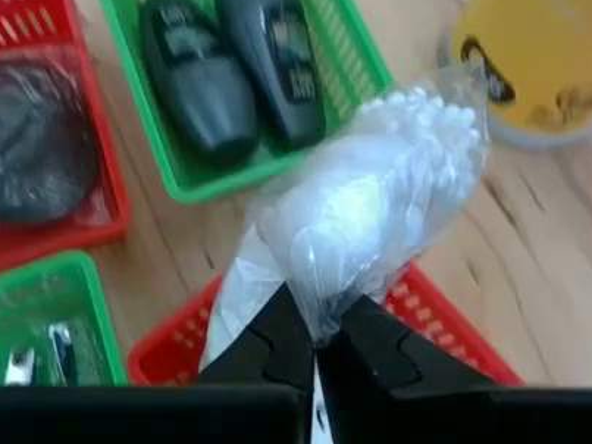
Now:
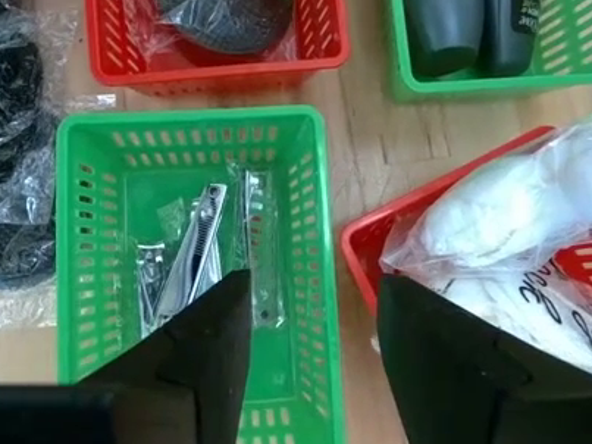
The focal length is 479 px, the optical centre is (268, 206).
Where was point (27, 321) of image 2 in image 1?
out of view
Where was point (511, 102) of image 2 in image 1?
hidden
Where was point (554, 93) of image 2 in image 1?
hidden
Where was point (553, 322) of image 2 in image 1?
hidden
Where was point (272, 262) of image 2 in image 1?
hidden
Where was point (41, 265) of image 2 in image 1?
out of view
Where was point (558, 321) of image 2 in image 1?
hidden
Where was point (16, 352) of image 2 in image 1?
out of view
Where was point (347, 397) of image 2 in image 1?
out of view
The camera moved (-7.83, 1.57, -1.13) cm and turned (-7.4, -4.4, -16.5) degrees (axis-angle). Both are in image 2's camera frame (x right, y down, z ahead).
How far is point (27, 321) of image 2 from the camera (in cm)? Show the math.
Same point in image 1: out of view, so can't triangulate
Estimated depth ~ 24.4 cm
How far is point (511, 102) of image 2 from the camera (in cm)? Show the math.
Same point in image 1: hidden, so can't triangulate
Estimated depth ~ 27.3 cm
